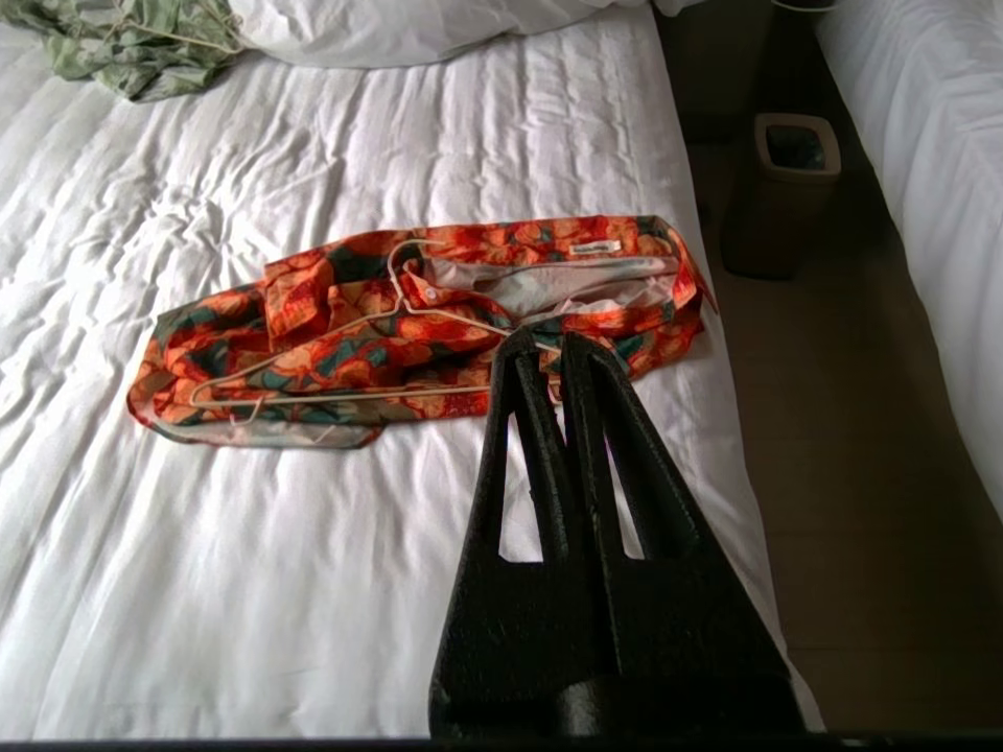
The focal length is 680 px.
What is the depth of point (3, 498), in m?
0.61
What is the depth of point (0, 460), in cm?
63.7
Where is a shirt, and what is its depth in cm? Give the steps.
Pixel: (378, 335)
Edges: (129, 396), (691, 260)
Size in pixels = sqrt((691 - 129)**2 + (396 - 260)**2) = 578 px
True size ~ 60.6 cm
Distance from the camera = focal length * true size / size in pixels = 680 * 60.6 / 578 = 71.3 cm
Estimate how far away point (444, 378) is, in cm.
67.6
